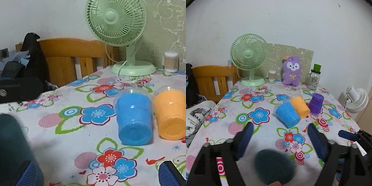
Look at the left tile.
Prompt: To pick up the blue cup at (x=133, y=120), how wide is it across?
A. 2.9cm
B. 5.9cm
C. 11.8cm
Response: B

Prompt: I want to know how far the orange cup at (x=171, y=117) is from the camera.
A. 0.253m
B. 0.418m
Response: A

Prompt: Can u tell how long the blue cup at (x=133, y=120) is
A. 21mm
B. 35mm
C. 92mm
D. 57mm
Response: C

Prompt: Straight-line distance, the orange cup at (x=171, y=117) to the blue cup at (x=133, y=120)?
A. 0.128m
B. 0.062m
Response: B

